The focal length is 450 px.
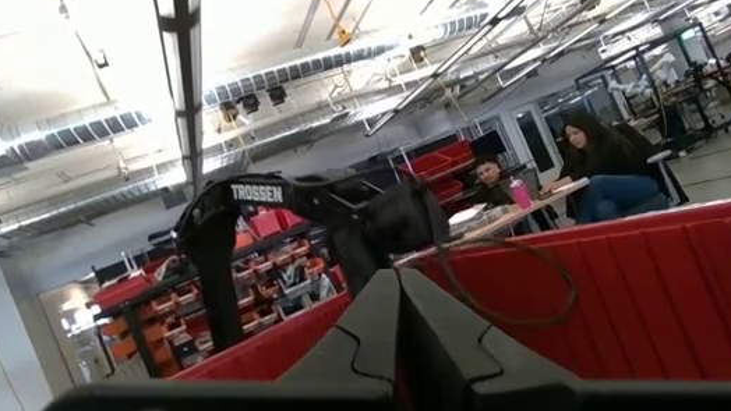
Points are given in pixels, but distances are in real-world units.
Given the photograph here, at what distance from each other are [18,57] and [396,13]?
293.5cm

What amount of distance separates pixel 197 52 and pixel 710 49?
5.003 metres

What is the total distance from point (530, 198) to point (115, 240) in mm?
4197

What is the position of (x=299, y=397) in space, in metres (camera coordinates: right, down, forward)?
(-0.005, 0.015, 0.034)

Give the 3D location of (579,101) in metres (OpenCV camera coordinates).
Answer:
(2.333, -1.142, 4.995)

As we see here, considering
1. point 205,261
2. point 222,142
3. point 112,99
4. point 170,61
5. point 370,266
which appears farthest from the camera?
point 222,142

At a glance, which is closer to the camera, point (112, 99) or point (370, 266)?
point (370, 266)

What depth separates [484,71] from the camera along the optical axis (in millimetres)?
5069

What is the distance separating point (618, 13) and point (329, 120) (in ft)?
10.862

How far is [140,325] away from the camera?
91.54 inches

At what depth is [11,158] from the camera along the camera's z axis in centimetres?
324.4

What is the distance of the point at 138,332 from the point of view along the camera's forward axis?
231.5 centimetres

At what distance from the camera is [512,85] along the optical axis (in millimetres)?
5048

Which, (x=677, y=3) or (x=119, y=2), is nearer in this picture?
(x=119, y=2)

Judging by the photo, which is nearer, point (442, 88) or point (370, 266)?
point (370, 266)

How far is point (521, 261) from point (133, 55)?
11.415 ft

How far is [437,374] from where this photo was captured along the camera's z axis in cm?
7.1

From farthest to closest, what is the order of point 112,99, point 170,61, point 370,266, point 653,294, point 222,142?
point 222,142, point 112,99, point 170,61, point 370,266, point 653,294

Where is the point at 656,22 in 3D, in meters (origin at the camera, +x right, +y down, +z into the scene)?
(3.081, -1.939, 4.866)

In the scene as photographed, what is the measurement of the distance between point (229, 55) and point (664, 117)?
4.361m

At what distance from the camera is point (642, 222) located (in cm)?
36.1

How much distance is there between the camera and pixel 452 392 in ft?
0.213

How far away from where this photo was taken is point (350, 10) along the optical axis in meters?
3.793
